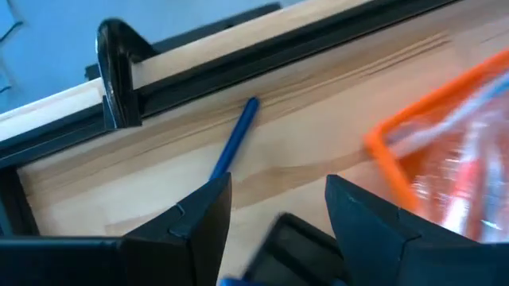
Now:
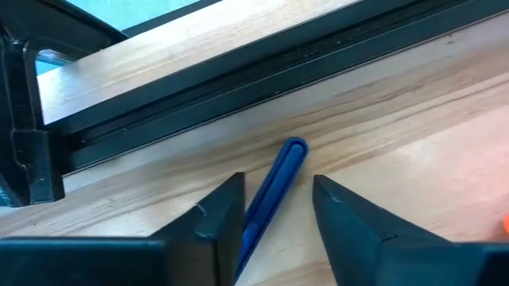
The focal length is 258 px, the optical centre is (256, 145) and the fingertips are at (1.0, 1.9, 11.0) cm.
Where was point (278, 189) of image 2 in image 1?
[242, 128]
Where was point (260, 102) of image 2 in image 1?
[238, 80]
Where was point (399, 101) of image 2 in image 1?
[307, 82]
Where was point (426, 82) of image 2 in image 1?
[320, 73]
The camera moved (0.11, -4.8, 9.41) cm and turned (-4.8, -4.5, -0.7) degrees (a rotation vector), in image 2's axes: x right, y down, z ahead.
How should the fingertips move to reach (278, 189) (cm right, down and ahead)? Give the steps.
Same point in image 1: (242, 128)
Lens distortion: small
Corrected for the turn = (242, 128) rotated by (4.8, 4.5, 0.7) degrees = (263, 106)
Parallax in y = 106 − 189 = -83 px
Pixels from centre = 106 − 145 = -39 px
Depth = (focal length × move down − pixels from centre × move ahead) ÷ parallax = (258 × (-4.8) − (-39) × 9.41) ÷ (-83) = (-1238.4 − (-366.99)) ÷ (-83) = -871.41 ÷ (-83) = 10.5 cm
Right of the camera = (x − centre x) × depth ÷ focal length = (278 − 256) × 10.5 ÷ 258 = 0.9 cm
Down from the camera = (y − centre y) × depth ÷ focal length = (189 − 145) × 10.5 ÷ 258 = 1.8 cm
From the fingertips = (right, down, depth) − fingertips = (0.9, 1.8, 10.5) − (1.0, 1.9, 11.0) = (-0.1, -0.1, -0.5) cm
Would the fingertips close on that exact spot? yes
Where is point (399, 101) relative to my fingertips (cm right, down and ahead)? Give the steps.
Same point in image 1: (307, 82)
Lens distortion: small
Corrected for the turn = (307, 82) rotated by (4.8, 4.5, 0.7) degrees = (331, 58)
Parallax in x = 331 − 399 = -68 px
Pixels from centre = 331 − 256 = 75 px
Depth = (focal length × move right − pixels from centre × move ahead) ÷ parallax = (258 × 0.11 − 75 × 9.41) ÷ (-68) = (28.38 − 705.75) ÷ (-68) = -677.37 ÷ (-68) = 10.0 cm
Right of the camera = (x − centre x) × depth ÷ focal length = (399 − 256) × 10.0 ÷ 258 = 5.5 cm
Down from the camera = (y − centre y) × depth ÷ focal length = (101 − 145) × 10.0 ÷ 258 = -1.7 cm
From the fingertips = (right, down, depth) − fingertips = (5.5, -1.7, 10.0) − (1.0, 1.9, 11.0) = (4.5, -3.6, -1.0) cm
Would the fingertips close on that exact spot? no
